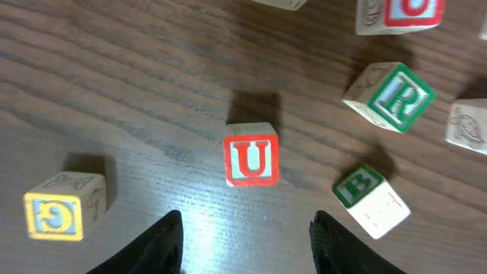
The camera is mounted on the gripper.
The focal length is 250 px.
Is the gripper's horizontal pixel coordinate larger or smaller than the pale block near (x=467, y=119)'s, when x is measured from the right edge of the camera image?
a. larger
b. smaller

a. larger

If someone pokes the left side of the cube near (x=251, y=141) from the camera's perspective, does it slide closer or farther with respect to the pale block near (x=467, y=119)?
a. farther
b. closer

b. closer

